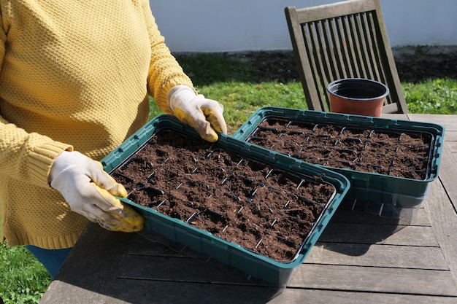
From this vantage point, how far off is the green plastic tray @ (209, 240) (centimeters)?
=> 101.8 cm
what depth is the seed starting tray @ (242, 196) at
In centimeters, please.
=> 112.7 cm
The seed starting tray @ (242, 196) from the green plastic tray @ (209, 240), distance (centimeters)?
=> 13.2 cm
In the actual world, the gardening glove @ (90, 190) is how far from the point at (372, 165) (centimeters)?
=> 47.1 cm
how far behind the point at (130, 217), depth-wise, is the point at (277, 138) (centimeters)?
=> 23.8 cm
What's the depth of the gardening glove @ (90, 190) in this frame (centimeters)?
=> 106.0 cm
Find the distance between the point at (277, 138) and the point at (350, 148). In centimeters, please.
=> 13.3 cm
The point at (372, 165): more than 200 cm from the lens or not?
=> no
